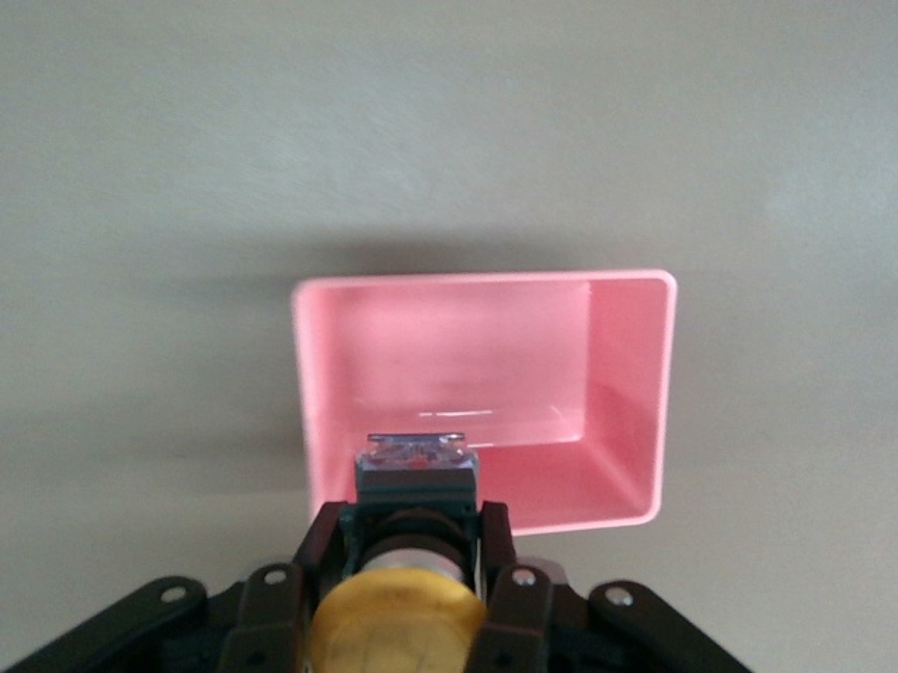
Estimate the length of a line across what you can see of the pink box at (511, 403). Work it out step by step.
Physical size ≈ 14.5 cm
Edges: (304, 408), (666, 400)
Size in pixels = sqrt((666 - 304)^2 + (408 - 400)^2) = 362 px
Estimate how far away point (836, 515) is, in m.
0.333
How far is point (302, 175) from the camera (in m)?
0.250
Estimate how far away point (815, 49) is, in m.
0.269
